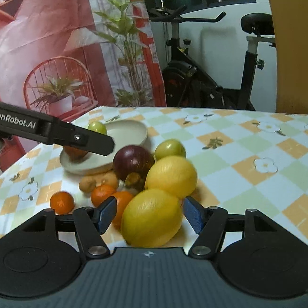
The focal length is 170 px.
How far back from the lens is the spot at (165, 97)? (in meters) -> 1.243 m.
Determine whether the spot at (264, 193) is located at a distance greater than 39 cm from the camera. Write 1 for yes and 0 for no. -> 0
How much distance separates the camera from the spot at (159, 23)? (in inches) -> 50.3 in.
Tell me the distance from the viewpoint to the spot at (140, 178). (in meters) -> 0.225 m.
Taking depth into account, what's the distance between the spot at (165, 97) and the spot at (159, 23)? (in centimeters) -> 76.5 cm.
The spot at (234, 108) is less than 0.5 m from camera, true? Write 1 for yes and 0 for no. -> 0
